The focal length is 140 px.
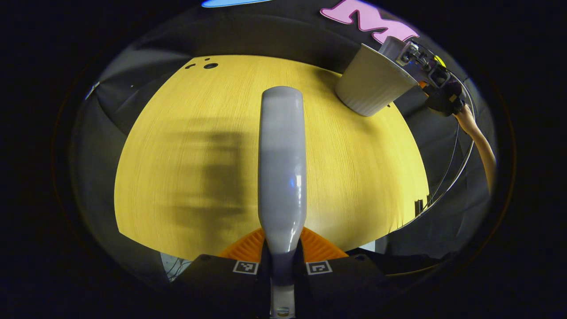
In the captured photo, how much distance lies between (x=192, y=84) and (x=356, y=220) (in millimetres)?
554

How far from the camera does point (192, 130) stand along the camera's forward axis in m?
0.232

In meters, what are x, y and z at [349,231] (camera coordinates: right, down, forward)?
(0.138, 0.162, 0.236)

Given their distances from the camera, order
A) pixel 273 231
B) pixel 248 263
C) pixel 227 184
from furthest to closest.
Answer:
pixel 227 184
pixel 273 231
pixel 248 263

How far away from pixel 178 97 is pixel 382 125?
0.643m

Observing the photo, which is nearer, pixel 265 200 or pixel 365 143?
pixel 265 200

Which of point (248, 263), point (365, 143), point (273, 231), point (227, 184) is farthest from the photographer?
point (365, 143)

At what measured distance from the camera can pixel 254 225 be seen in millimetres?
202

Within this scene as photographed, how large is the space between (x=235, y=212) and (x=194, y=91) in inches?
13.34

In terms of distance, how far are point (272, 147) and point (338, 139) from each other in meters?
0.256

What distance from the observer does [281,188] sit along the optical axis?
0.326 feet

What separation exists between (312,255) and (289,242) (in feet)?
0.069

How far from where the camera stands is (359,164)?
302 millimetres

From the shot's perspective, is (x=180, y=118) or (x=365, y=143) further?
(x=365, y=143)

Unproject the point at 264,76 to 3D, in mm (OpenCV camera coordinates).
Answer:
(-54, -281, 339)

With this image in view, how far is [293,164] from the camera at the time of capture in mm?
103

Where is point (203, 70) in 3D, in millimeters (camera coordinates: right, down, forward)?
(-248, -329, 303)

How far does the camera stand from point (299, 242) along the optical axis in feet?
0.334

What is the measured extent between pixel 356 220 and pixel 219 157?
12.01 inches

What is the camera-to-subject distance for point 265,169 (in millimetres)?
102

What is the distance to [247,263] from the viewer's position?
0.066m

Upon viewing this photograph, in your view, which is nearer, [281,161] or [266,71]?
[281,161]

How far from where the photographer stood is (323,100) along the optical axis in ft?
1.157
